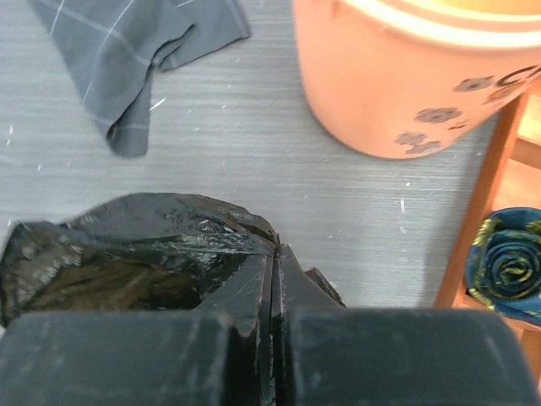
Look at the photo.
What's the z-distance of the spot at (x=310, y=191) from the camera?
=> Roughly 0.408 meters from the viewpoint.
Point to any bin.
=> (x=434, y=76)
